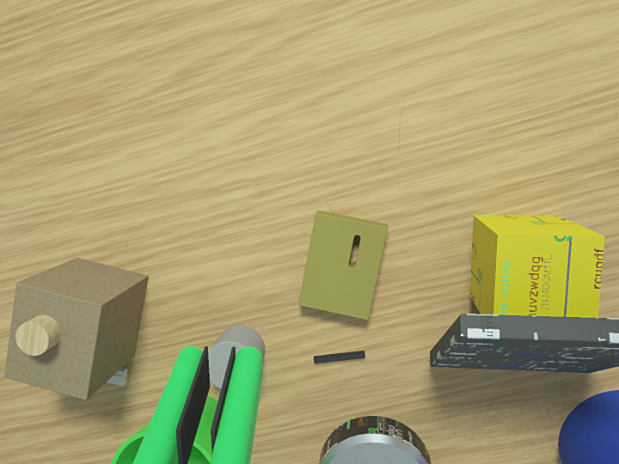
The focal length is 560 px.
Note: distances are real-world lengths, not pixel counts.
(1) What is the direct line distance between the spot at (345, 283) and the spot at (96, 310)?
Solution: 0.165 m.
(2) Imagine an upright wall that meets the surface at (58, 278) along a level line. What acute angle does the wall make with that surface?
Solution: 0°.
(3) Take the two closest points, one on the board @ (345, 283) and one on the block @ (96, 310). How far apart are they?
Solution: 0.118 m.
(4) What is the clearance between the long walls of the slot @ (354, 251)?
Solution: 0.005 m.
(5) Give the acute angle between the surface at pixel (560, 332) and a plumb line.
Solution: 61°.
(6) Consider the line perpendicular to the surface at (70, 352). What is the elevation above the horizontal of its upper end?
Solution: 90°.
